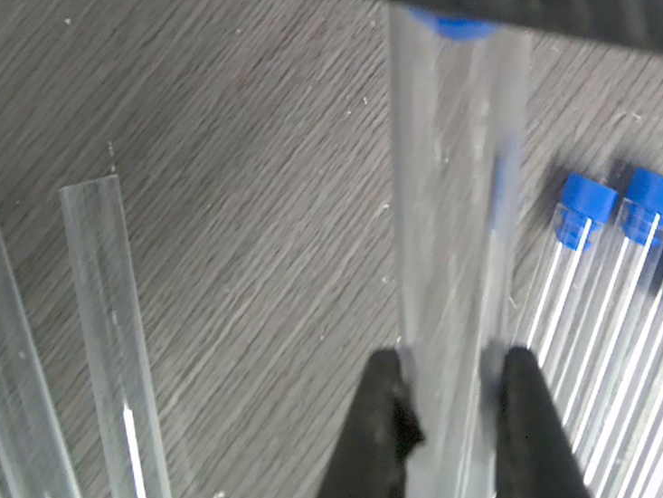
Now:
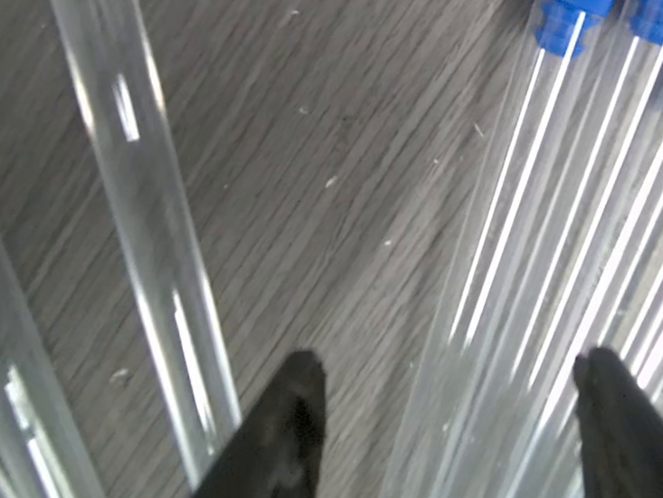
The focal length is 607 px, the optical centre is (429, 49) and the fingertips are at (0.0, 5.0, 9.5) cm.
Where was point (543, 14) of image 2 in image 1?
[561, 218]
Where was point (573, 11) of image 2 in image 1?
[583, 218]
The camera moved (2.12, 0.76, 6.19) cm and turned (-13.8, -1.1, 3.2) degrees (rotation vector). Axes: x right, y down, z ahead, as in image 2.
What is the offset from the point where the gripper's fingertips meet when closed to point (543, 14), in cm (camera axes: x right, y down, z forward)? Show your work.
Match in image 1: (561, 218)
Lens distortion: small, but non-square pixels can throw off triangulation
Depth ≈ 13.2 cm
Right of the camera = (x - centre x) × depth / focal length = (543 - 429) × 13.2 / 607 = 2.5 cm
Down from the camera = (y - centre y) × depth / focal length = (14 - 49) × 13.2 / 607 = -0.8 cm
From the fingertips = (right, down, depth) - fingertips = (2.5, -0.8, 13.2) - (0.0, 5.0, 9.5) = (2.5, -5.8, 3.7) cm
Would closing now pinch that exact spot? no
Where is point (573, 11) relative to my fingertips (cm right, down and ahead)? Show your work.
Match in image 1: (583, 218)
Lens distortion: small, but non-square pixels can throw off triangulation
Depth ≈ 12.7 cm
Right of the camera = (x - centre x) × depth / focal length = (573 - 429) × 12.7 / 607 = 3.0 cm
Down from the camera = (y - centre y) × depth / focal length = (11 - 49) × 12.7 / 607 = -0.8 cm
From the fingertips = (right, down, depth) - fingertips = (3.0, -0.8, 12.7) - (0.0, 5.0, 9.5) = (3.0, -5.8, 3.2) cm
Would closing now pinch that exact spot? no
